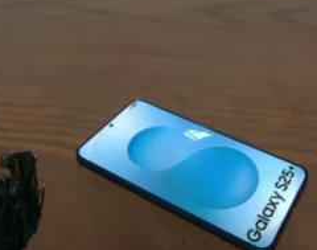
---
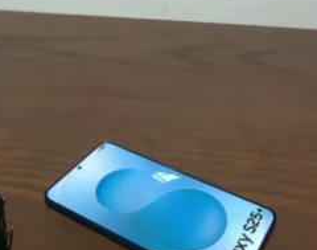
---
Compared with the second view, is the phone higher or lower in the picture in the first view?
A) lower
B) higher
B)

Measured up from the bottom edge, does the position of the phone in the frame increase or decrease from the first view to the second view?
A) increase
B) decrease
B)

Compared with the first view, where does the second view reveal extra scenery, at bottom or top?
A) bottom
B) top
B)

